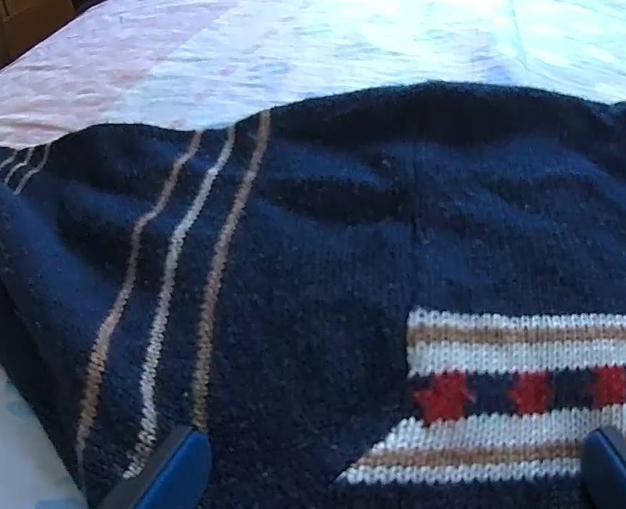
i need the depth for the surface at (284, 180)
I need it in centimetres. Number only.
17.1
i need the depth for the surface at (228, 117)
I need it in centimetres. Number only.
22.8
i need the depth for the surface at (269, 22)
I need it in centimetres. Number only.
32.4
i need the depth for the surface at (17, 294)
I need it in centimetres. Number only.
12.6
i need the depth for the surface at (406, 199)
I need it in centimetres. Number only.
15.0
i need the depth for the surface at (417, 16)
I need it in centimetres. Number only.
31.1
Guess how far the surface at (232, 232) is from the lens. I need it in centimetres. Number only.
15.5
